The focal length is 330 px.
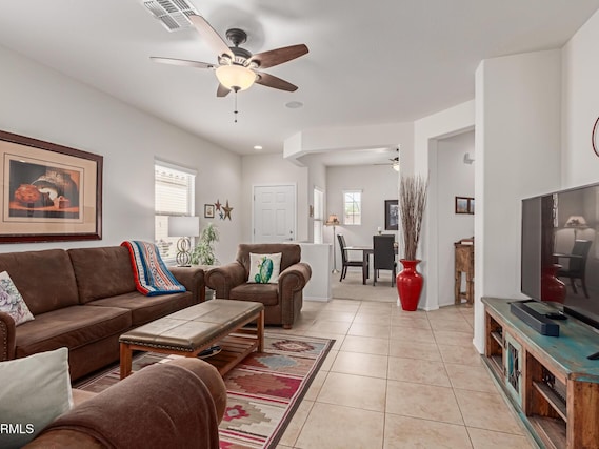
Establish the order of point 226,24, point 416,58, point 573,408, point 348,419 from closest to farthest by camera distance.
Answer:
point 573,408, point 348,419, point 226,24, point 416,58

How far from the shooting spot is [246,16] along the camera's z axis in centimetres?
230

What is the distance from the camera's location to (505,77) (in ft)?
9.48

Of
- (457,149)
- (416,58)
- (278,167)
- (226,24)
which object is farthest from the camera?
(278,167)

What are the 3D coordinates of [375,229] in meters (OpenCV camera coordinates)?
(1.83, 0.13, 8.02)

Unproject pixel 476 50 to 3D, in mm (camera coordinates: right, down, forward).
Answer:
(1493, -1468, 2805)

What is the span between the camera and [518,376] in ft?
6.69

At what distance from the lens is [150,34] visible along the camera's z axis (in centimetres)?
251

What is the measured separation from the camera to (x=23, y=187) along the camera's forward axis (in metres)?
2.87

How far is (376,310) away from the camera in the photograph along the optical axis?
4.50 metres

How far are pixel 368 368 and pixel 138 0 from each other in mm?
3121

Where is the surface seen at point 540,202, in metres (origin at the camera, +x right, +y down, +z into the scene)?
(1.58, -0.15, 2.19)

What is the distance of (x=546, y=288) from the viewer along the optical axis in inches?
81.6

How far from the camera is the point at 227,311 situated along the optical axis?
2.69 metres

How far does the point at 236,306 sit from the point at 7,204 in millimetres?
2102

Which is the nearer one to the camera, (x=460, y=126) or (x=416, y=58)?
(x=416, y=58)

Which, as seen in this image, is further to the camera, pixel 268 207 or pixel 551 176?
pixel 268 207

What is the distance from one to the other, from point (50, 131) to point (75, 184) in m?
0.53

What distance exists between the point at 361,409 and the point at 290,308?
64.7 inches

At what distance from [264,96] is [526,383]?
3475 millimetres

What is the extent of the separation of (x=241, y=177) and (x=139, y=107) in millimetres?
2911

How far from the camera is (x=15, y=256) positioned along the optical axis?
2.59 m

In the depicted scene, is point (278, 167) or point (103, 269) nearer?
point (103, 269)
